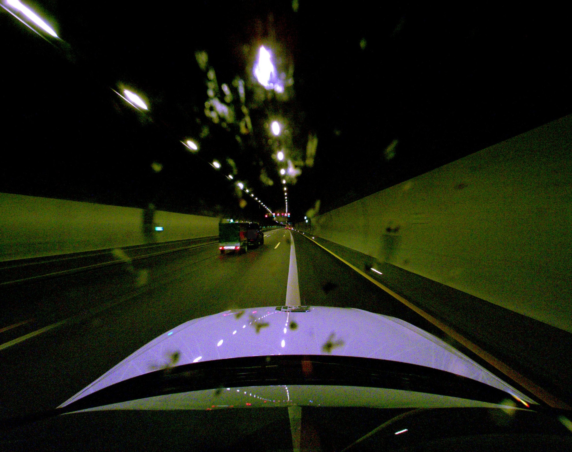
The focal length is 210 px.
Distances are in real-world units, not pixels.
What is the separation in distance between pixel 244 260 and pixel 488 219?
830cm

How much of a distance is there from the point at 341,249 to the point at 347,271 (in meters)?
6.77

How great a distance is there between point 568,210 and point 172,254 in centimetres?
1394

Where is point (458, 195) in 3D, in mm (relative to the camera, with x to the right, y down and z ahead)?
(4009, -691, 5097)

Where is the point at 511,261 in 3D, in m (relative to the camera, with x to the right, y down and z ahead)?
(4.02, 0.66, 3.88)

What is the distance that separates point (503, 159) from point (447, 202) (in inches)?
67.6

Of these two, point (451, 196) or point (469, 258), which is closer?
point (469, 258)

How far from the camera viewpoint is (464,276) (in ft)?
15.8

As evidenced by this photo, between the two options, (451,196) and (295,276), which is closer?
(451,196)

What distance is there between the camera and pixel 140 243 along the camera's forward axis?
691 inches

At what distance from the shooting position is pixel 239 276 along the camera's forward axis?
6601 mm

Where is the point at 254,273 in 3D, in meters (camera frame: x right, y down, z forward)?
(-1.16, 1.59, 7.06)

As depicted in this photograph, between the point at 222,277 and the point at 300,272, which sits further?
the point at 300,272

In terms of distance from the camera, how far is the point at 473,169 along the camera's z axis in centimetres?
455

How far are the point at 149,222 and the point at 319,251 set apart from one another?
15.7 meters

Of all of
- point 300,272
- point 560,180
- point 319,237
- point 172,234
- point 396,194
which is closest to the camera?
point 560,180

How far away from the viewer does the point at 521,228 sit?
3752mm

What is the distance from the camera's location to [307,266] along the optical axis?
8175 millimetres

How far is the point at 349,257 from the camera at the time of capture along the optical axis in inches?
406

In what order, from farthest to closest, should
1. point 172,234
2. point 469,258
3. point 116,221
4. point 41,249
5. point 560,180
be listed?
1. point 172,234
2. point 116,221
3. point 41,249
4. point 469,258
5. point 560,180

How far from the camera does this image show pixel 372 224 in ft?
35.7

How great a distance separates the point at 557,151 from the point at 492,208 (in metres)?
1.38

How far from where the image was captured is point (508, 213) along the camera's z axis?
3.99 metres
